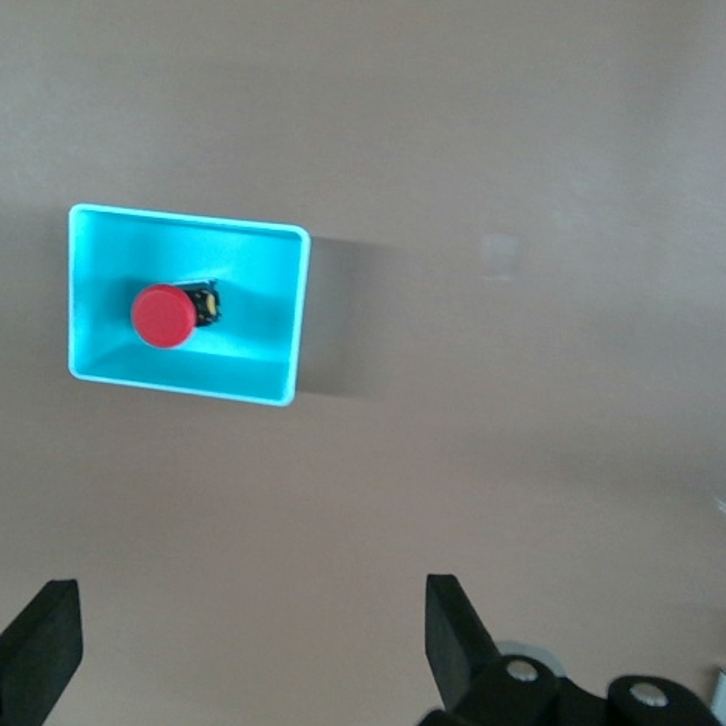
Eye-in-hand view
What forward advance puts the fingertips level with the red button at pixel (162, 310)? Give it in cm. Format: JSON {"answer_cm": 18.6}
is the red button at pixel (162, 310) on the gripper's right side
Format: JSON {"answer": false}
